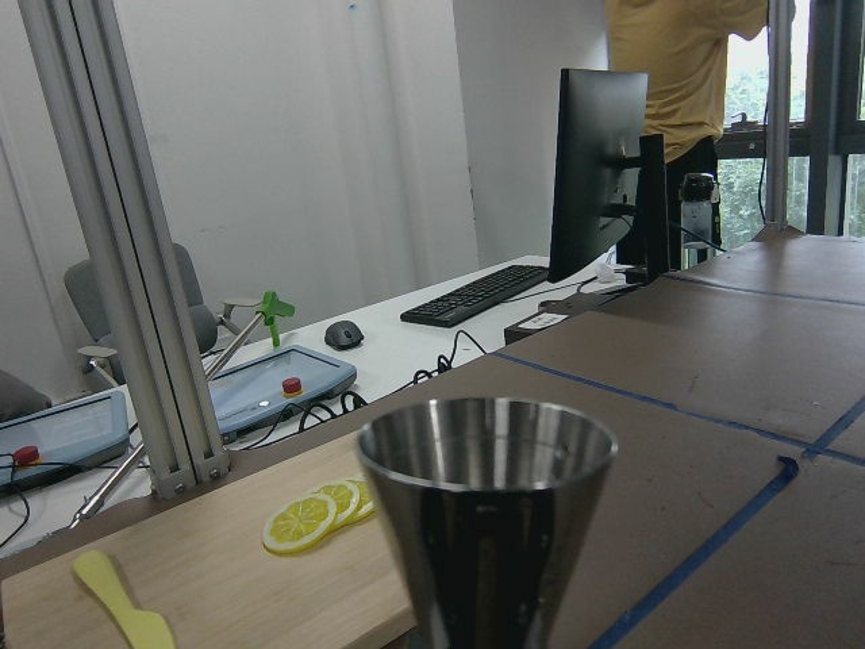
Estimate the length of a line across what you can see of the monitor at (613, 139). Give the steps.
True size ≈ 30.9 cm
Opposite edges: (607, 249), (618, 71)
Size in the image = sqrt((618 - 607)^2 + (249 - 71)^2) = 178 px
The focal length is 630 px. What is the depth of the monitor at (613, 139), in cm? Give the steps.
Distance = focal length * true size / size in the image = 630 * 30.9 / 178 = 109.4 cm
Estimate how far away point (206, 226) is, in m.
2.479
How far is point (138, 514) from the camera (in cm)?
54.4
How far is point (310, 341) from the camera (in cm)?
132.2
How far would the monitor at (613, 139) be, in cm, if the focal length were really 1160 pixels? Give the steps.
Distance = focal length * true size / size in the image = 1160 * 30.9 / 178 = 201.4 cm
